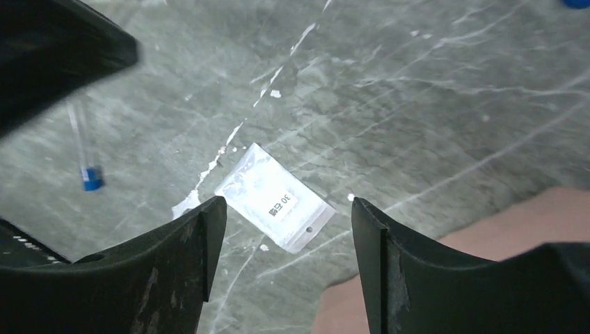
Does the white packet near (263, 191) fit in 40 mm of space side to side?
no

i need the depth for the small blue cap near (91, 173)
271 mm

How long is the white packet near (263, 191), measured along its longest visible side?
96 mm

